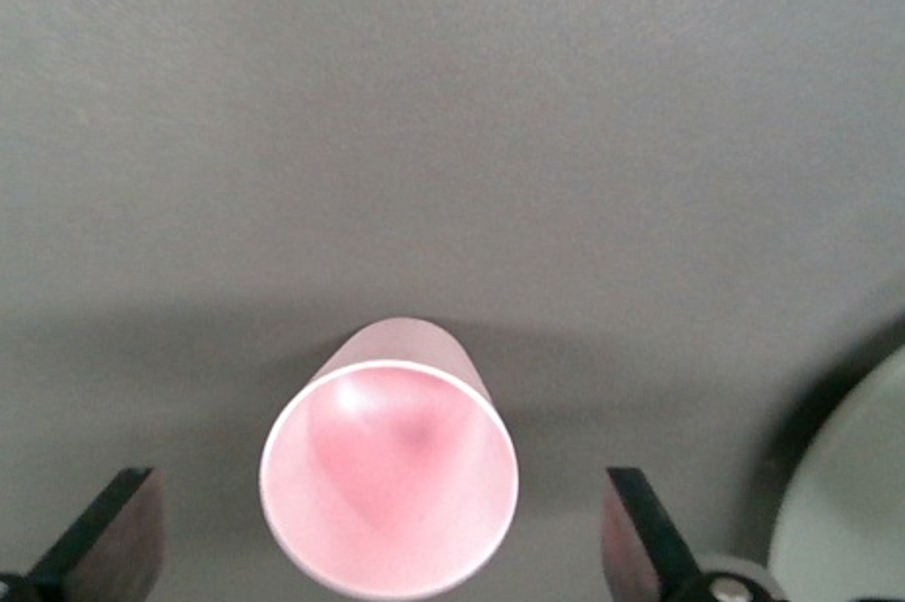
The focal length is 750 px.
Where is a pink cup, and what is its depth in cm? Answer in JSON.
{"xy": [387, 461], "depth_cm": 29.0}
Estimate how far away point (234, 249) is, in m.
0.296
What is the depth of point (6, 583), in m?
0.109
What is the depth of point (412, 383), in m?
0.299
